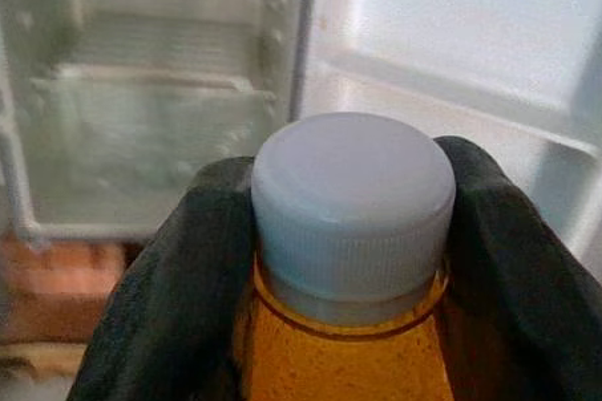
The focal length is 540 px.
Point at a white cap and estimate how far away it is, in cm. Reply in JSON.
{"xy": [354, 189], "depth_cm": 7.0}
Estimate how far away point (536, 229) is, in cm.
6.8
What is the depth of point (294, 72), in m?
0.742
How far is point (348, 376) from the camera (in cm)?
7.7
